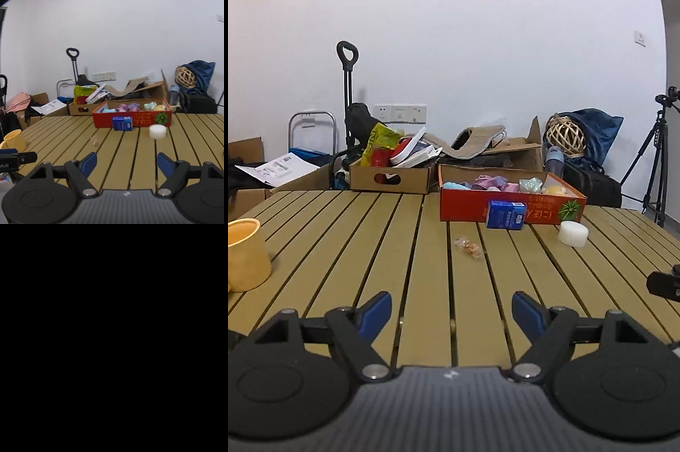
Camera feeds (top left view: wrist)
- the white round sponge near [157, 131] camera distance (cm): 41
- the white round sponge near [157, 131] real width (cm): 6
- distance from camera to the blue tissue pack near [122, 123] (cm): 49
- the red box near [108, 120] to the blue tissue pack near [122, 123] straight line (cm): 7
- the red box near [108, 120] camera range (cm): 52
